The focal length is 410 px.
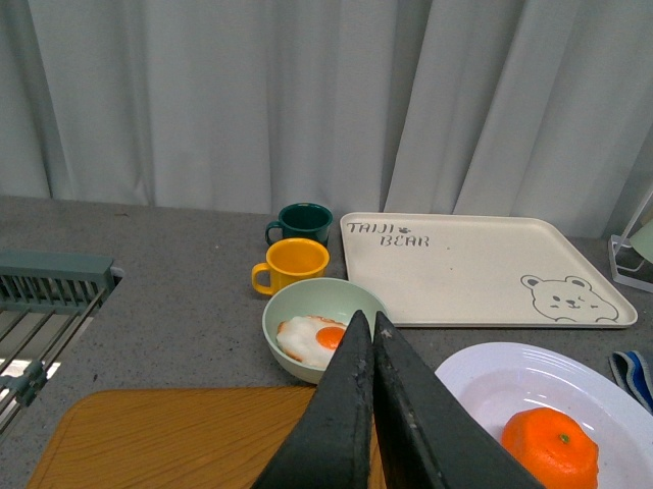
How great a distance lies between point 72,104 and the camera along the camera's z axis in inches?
24.24

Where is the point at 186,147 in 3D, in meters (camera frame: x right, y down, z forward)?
(-0.225, -0.167, 0.655)

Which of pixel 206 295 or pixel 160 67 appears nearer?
pixel 206 295

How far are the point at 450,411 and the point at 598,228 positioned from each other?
2.588 feet

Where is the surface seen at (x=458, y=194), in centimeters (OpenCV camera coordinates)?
(22.6, -9.6, 69.3)

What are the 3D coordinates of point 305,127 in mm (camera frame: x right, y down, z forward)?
(-31, -191, 634)

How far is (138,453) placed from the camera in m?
0.332

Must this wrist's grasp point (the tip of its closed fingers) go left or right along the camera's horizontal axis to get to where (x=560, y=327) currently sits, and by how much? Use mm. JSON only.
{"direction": "right", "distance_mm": 291}

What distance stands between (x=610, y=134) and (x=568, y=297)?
26.4cm

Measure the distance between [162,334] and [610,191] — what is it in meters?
0.713

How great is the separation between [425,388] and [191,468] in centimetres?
32.0

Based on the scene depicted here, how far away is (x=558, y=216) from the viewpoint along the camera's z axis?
0.699 metres

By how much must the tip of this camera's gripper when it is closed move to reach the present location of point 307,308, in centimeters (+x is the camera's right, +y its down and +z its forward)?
(-3.1, 4.8, 36.8)

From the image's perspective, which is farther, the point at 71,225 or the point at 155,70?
the point at 71,225

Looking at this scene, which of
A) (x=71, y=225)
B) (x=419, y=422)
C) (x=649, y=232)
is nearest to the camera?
(x=419, y=422)

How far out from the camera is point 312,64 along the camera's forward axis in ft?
1.908

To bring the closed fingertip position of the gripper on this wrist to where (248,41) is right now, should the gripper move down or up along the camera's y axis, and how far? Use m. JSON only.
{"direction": "up", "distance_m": 0.310}

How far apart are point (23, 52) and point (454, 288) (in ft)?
2.349

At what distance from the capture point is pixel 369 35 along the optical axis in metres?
0.550

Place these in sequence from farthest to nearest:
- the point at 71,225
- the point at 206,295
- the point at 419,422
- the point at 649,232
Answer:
the point at 71,225
the point at 649,232
the point at 206,295
the point at 419,422

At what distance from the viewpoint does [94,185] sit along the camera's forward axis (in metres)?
0.703

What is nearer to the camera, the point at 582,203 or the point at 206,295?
the point at 206,295

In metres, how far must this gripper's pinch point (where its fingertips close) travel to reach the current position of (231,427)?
0.304

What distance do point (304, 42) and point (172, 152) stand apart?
10.78 inches

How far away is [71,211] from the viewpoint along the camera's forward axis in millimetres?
698

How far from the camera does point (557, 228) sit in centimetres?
71.3

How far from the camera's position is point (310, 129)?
63.5 cm
